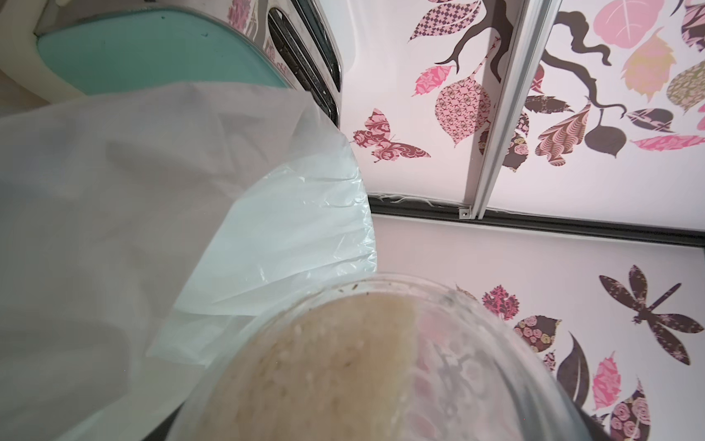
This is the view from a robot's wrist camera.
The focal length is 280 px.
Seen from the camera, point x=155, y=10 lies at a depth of 18.4 centimeters.
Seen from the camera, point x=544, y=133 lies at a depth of 44.1 centimeters.
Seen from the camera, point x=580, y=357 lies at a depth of 60.6 centimeters.
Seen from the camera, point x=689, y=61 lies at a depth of 27.9 centimeters.
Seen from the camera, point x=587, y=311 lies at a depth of 63.0 centimeters.
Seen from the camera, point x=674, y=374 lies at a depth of 54.8 centimeters.
